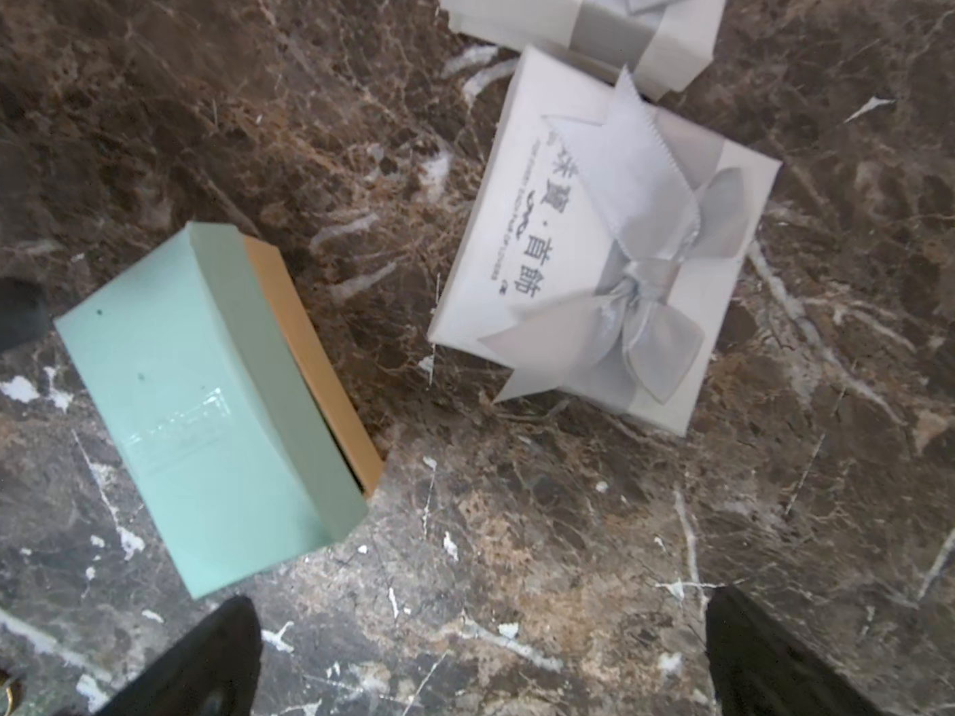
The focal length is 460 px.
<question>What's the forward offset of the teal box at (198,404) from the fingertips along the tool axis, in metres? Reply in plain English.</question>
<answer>Moving straight along its axis, the tool tip reaches the level of the teal box after 0.035 m.</answer>
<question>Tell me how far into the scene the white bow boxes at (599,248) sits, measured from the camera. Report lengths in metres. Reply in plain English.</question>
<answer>The white bow boxes have a depth from the camera of 0.115 m.</answer>
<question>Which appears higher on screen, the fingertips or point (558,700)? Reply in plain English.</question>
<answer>In the photo, the fingertips appear higher than point (558,700).</answer>
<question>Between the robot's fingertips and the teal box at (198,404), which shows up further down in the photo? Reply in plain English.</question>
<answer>The robot's fingertips are further down in the photo.</answer>
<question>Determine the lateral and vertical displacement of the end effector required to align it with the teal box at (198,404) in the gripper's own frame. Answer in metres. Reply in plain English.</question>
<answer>To center the teal box at (198,404) on the tool axis, the gripper moves 0.072 m left and 0.026 m up.</answer>
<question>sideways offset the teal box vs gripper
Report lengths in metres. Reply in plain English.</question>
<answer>In the left-right direction, the teal box is displaced from the claw by 0.072 m left.</answer>
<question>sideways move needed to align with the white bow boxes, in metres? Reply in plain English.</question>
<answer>Laterally, the white bow boxes lie away from the gripper tips by 0.029 m right.</answer>
